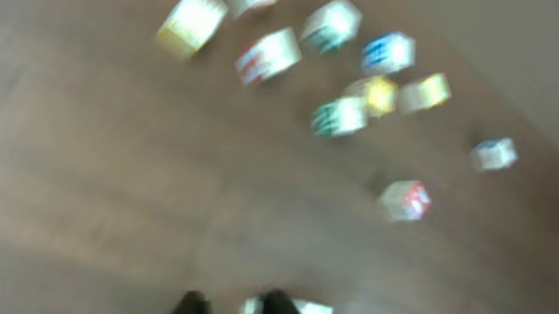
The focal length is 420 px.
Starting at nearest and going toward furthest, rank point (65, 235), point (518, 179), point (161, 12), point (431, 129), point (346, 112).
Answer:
point (65, 235) < point (161, 12) < point (346, 112) < point (431, 129) < point (518, 179)

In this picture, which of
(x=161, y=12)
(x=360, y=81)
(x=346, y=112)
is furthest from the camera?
(x=360, y=81)

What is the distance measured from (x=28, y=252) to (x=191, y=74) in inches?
6.85

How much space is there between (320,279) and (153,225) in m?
0.170

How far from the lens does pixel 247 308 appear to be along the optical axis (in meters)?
0.334

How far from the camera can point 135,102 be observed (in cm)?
29.5

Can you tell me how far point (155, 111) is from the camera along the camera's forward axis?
304mm

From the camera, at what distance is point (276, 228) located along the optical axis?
36.0cm

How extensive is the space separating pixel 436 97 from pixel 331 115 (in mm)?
154

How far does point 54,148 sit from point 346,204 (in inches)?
10.63

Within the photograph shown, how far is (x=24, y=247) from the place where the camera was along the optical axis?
24.2 centimetres

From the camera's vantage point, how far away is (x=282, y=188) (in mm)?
368

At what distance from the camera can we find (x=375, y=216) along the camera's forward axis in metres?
0.437

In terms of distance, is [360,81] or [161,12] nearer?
[161,12]

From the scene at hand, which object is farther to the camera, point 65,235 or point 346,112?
point 346,112

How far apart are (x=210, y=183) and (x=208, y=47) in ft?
0.367

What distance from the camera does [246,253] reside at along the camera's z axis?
33.9 cm

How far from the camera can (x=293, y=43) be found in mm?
395

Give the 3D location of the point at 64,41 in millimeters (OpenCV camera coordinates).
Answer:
(-147, -79, 269)

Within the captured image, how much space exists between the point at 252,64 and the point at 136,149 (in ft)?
0.403

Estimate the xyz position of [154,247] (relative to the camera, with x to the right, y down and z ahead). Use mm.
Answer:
(-91, 66, 293)

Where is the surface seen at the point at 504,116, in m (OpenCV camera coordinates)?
(0.323, -0.058, 0.628)
